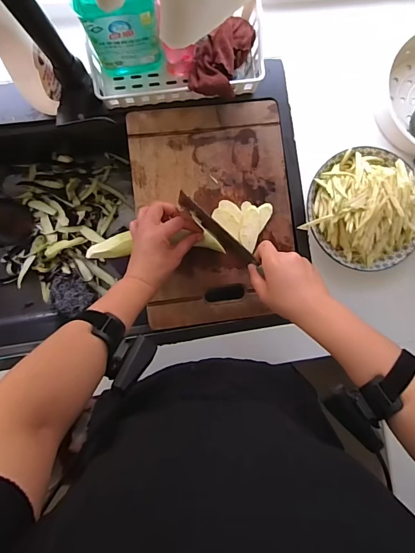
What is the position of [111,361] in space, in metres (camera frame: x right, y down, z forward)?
(-0.109, 0.091, 0.447)

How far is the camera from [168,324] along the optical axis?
63.7 cm

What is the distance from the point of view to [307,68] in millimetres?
790

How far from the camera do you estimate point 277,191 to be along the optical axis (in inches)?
24.24

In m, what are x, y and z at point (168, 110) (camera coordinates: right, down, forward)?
(-0.066, -0.283, 0.588)

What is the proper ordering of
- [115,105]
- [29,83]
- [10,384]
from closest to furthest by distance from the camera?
[10,384], [29,83], [115,105]

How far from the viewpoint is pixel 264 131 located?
1.964 feet

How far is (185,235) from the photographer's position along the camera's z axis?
559mm

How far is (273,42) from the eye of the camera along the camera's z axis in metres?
0.78

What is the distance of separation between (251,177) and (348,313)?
0.933 ft

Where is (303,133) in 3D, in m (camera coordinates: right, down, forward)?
(0.236, -0.357, 0.856)

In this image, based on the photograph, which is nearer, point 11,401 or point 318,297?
point 11,401

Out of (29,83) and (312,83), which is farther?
(312,83)

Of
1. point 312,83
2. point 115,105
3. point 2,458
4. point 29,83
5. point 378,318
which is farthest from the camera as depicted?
point 312,83

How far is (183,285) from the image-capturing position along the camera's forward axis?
625 millimetres

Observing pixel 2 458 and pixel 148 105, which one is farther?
pixel 148 105

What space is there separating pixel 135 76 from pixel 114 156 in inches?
8.72

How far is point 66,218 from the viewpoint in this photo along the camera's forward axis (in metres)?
0.77

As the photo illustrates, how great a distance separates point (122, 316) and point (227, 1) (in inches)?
14.72

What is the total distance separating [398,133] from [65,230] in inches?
25.74

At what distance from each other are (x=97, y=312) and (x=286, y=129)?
42.5 centimetres

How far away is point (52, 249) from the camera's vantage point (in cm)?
75.9

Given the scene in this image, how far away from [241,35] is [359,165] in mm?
276
